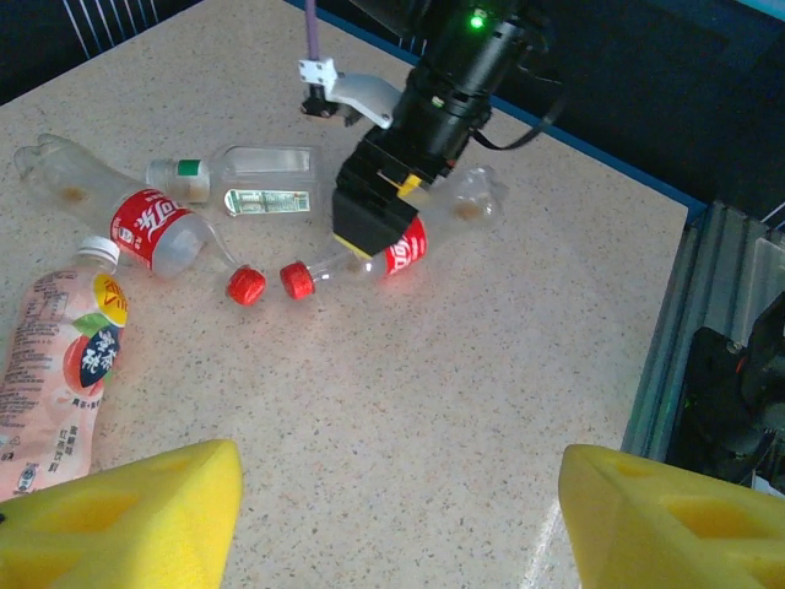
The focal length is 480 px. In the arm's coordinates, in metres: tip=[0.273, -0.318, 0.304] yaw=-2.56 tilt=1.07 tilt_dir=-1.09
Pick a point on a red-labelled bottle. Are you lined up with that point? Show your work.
Red-labelled bottle: pixel (155, 228)
Going straight down, the gripper lands at: (323, 569)
Error right in the image ≈ -0.160 m
Error up in the image ≈ 0.230 m
Image right, in the arm's axes = (cos(yaw), sin(yaw)) = (cos(-2.56), sin(-2.56)) = (-0.836, -0.549)
Image up, in the arm's axes = (-sin(yaw), cos(yaw)) = (0.549, -0.836)
Move = error right · image right + error up · image up = -0.160 · (-0.836, -0.549) + 0.230 · (0.549, -0.836) = (0.260, -0.104) m
Goal = tip + move = (0.273, -0.318) + (0.260, -0.104) = (0.533, -0.422) m
Distance to move = √(0.260² + (-0.104)²) = 0.280 m
Lined up (within 0.02 m)? 0.280 ≥ 0.02, so no
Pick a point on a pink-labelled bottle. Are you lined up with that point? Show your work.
Pink-labelled bottle: pixel (55, 367)
Going straight down, the gripper lands at: (323, 569)
Error right in the image ≈ -0.190 m
Error up in the image ≈ 0.107 m
Image right, in the arm's axes = (cos(yaw), sin(yaw)) = (cos(-2.56), sin(-2.56)) = (-0.836, -0.549)
Image up, in the arm's axes = (-sin(yaw), cos(yaw)) = (0.549, -0.836)
Move = error right · image right + error up · image up = -0.190 · (-0.836, -0.549) + 0.107 · (0.549, -0.836) = (0.218, 0.015) m
Goal = tip + move = (0.273, -0.318) + (0.218, 0.015) = (0.491, -0.303) m
Distance to move = √(0.218² + 0.015²) = 0.219 m
Lined up (within 0.02 m)? 0.219 ≥ 0.02, so no
